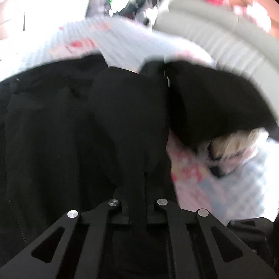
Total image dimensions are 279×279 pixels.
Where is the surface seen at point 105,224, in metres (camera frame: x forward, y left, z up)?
(0.058, 0.018, -0.045)

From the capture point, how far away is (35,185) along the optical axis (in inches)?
4.81

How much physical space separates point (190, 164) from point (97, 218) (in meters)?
0.229

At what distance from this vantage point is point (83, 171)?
151 millimetres

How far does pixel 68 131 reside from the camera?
0.559 ft

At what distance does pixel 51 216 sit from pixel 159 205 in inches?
5.22

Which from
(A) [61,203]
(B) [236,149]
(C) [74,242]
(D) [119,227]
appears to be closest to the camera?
(C) [74,242]

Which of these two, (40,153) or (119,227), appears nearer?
(119,227)

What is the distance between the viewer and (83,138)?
0.170 meters

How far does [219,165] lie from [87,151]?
0.268 metres

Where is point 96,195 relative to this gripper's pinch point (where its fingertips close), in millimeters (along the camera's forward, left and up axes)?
(14, 48, -26)

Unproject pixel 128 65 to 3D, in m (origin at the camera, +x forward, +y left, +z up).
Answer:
(0.392, 0.035, 0.245)

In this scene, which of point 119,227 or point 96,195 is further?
point 96,195

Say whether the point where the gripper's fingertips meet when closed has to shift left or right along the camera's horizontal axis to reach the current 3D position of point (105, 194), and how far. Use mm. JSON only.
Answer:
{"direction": "left", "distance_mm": 39}

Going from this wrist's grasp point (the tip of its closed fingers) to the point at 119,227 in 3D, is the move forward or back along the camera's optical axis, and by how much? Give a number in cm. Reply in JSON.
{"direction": "back", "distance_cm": 6.2}

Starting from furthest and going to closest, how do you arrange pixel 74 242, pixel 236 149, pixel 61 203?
pixel 236 149 > pixel 61 203 > pixel 74 242

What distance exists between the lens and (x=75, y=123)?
179 millimetres

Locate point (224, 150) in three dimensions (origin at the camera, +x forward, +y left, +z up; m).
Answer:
(0.208, -0.157, -0.019)

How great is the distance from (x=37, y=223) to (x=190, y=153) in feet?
0.962

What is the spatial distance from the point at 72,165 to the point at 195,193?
0.211 m

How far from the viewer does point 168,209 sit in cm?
7.1

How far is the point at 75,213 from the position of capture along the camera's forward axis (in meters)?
0.064

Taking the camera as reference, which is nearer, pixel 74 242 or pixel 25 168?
pixel 74 242

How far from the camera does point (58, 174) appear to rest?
0.466 ft

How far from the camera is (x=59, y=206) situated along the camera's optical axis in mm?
123

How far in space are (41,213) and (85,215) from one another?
4.09 inches

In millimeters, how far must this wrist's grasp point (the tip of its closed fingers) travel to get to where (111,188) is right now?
43
